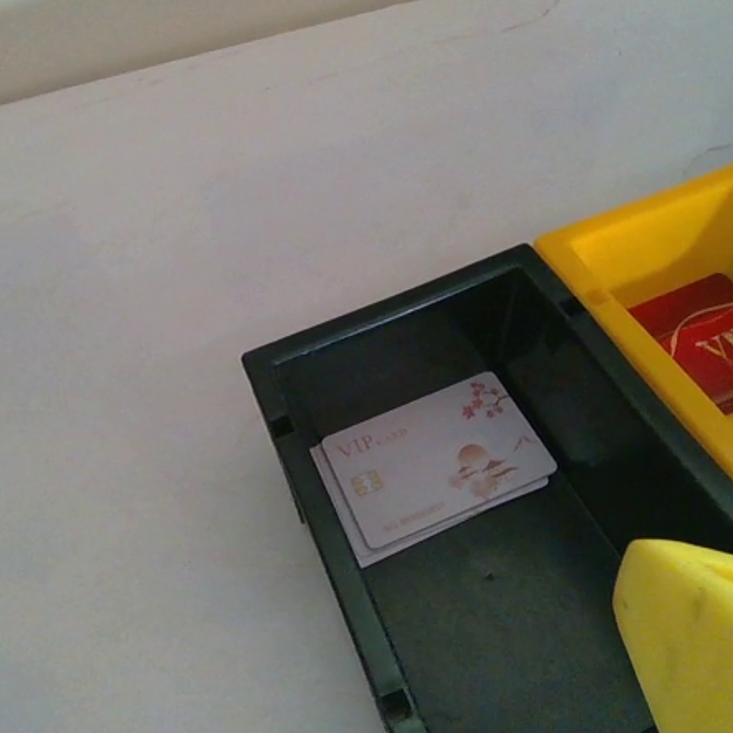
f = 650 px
If the camera panned right, would the black plastic bin @ 482,626's distance from the centre of the view grow?
Answer:
No
If the gripper is at the image centre, which way, left or right, must it move in the image to get away from the black plastic bin @ 482,626?
Answer:
Left
